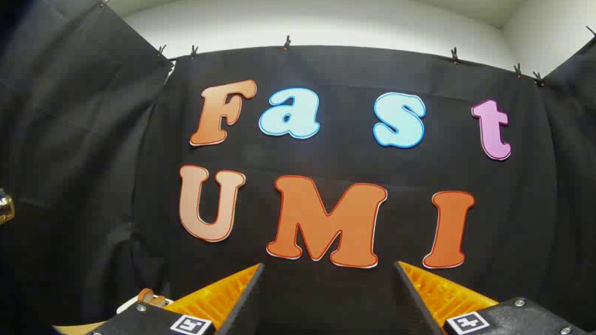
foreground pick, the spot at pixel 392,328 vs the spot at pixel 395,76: The spot at pixel 392,328.
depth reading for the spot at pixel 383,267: 25.8 in.
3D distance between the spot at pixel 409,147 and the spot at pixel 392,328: 28.0 in.
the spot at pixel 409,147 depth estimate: 29.1 in.
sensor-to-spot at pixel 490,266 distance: 21.9 in.
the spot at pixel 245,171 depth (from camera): 33.0 in.
